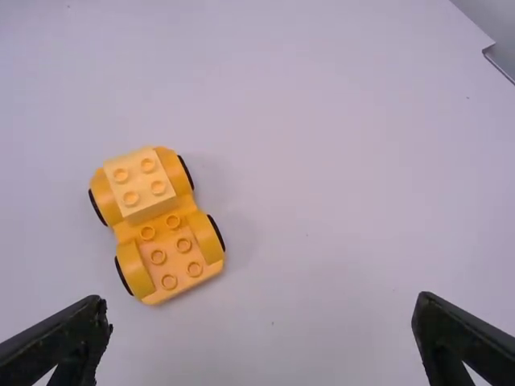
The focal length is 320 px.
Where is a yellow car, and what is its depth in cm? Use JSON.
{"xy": [170, 248], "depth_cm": 18.7}
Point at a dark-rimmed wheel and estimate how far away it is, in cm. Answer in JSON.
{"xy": [118, 269], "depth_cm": 17.4}
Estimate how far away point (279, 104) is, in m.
0.265
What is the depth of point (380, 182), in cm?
24.7
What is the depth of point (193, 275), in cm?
18.0
